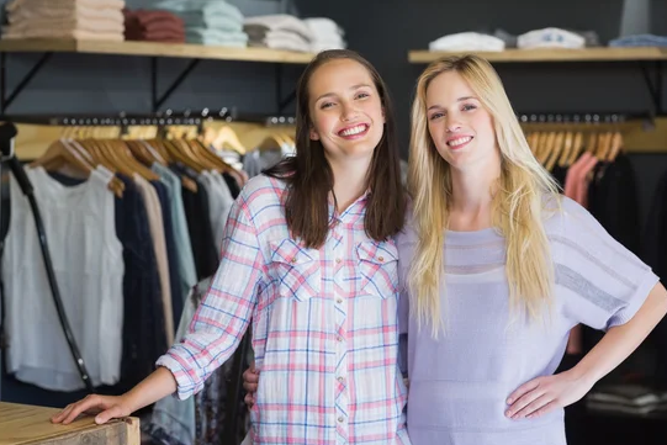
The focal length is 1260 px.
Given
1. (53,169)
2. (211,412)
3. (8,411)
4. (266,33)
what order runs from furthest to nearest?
(266,33) > (53,169) > (211,412) > (8,411)

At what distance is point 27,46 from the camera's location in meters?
4.95

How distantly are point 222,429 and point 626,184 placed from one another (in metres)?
2.43

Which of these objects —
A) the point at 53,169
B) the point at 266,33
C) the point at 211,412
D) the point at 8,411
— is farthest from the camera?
the point at 266,33

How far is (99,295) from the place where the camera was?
4567mm

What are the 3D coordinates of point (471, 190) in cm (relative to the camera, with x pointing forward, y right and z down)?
(254, 28, -6)

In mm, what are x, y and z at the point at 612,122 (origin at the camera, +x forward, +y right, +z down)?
(5612, 1246, -447)

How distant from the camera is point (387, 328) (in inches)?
98.3

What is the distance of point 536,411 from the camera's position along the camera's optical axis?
243 centimetres

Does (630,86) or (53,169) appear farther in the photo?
(630,86)

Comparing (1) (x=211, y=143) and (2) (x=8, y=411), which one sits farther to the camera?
(1) (x=211, y=143)

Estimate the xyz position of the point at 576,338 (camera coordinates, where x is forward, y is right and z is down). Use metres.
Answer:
(5.20, 1.00, 0.48)

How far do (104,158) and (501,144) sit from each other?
260 centimetres

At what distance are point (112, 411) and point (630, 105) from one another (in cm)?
430

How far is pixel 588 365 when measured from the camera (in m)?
2.53

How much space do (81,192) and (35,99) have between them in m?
0.84

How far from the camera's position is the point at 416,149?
260 centimetres

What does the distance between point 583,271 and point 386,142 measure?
481mm

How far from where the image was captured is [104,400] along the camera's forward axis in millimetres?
2193

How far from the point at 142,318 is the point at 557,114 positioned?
86.5 inches

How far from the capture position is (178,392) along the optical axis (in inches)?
93.8

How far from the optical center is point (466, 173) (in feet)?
8.26

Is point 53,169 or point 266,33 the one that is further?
point 266,33
